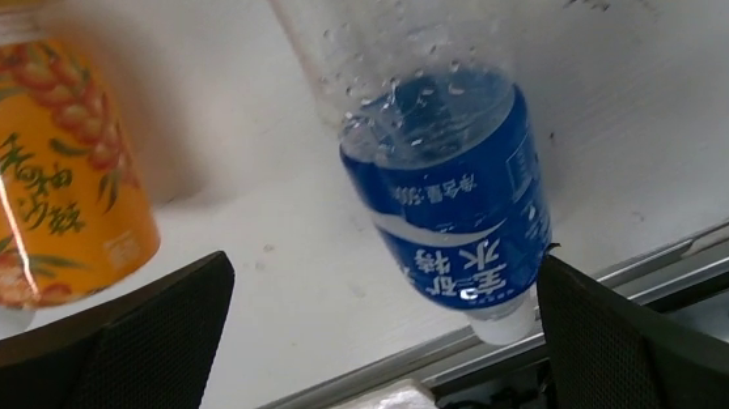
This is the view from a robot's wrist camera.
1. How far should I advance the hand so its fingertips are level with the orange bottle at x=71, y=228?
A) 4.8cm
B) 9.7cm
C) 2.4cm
C
